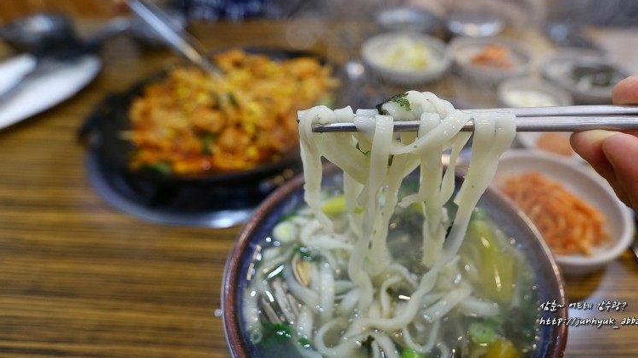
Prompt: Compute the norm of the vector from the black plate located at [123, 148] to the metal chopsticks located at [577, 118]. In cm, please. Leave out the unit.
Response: 35.3

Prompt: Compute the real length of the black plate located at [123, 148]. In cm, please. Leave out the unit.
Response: 22.2

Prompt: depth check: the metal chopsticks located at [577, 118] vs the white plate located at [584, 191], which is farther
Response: white plate

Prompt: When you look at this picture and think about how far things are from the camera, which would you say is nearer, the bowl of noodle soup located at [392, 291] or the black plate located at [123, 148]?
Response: bowl of noodle soup

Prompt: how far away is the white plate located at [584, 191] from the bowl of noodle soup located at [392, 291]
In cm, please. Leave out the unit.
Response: 17.7

